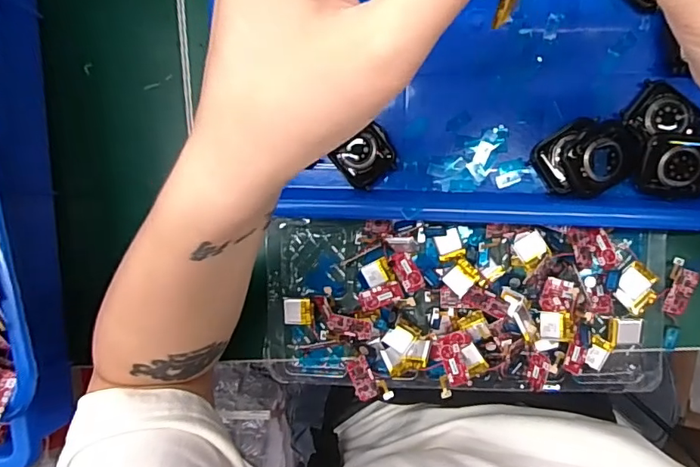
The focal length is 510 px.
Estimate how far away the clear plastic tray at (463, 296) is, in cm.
34.2
